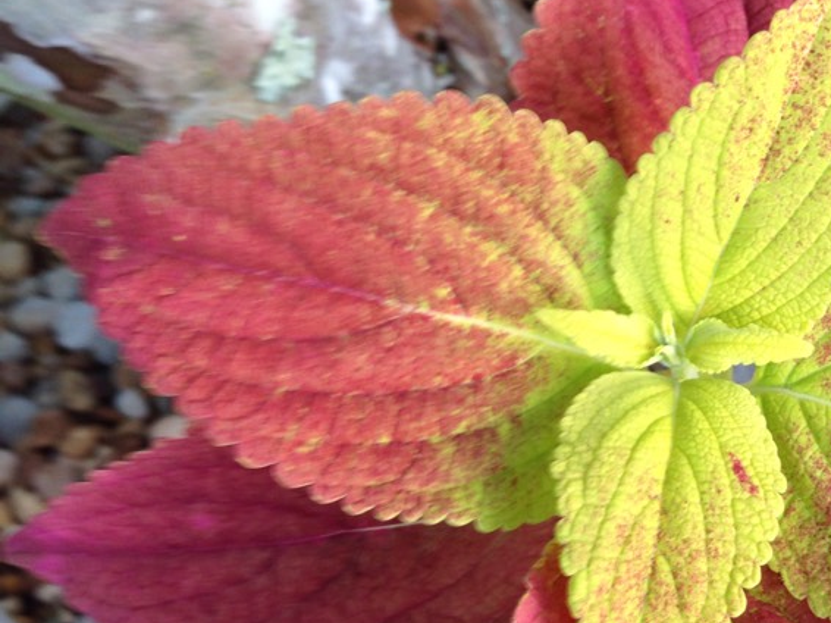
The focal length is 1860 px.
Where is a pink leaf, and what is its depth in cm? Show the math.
Position in the image: (360, 293)
Endpoints: (47, 235), (615, 306)
Apparent size = sqrt((615 - 47)^2 + (306 - 235)^2) = 572 px
Actual size ≈ 8.3 cm
Distance = focal length * actual size / apparent size = 1860 * 8.3 / 572 = 27.0 cm
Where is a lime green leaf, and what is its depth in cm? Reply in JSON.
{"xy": [661, 529], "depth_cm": 27.1}
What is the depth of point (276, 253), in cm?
26.6
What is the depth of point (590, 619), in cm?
26.0
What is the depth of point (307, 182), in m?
0.27
